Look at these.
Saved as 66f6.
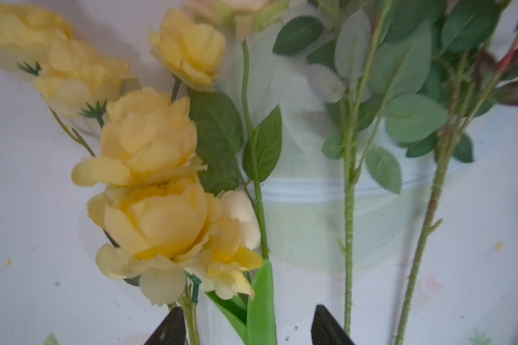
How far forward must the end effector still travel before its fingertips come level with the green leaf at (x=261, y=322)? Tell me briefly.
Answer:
Estimated 0.046 metres.
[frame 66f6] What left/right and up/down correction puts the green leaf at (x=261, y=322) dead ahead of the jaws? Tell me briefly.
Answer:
Adjust 0.008 metres to the right and 0.067 metres down.
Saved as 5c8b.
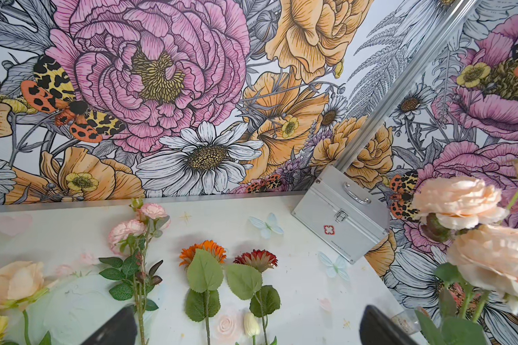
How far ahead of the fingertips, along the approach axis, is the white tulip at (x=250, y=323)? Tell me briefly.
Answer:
Looks like 0.236 metres.
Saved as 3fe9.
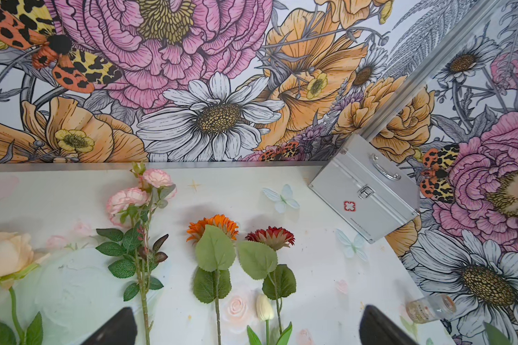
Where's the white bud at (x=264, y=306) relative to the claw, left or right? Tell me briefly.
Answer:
The white bud at (x=264, y=306)? right.
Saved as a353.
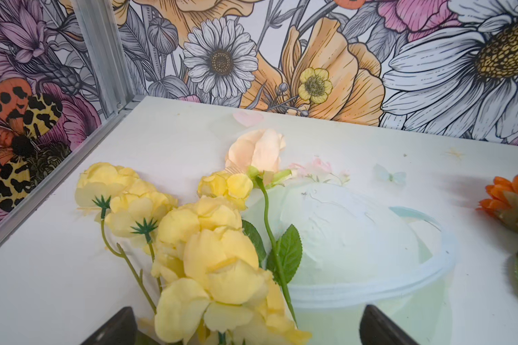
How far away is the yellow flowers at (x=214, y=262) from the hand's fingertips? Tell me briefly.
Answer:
Distance is 0.028 metres.
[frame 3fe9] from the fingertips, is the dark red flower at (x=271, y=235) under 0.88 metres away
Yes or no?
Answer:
Yes
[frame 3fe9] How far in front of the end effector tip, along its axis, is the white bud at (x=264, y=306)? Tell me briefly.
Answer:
The white bud at (x=264, y=306) is 0.222 metres ahead.
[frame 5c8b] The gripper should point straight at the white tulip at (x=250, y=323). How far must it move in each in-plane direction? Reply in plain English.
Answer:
Needs 0.000 metres to the left and 0.343 metres down to point at the white tulip at (x=250, y=323).
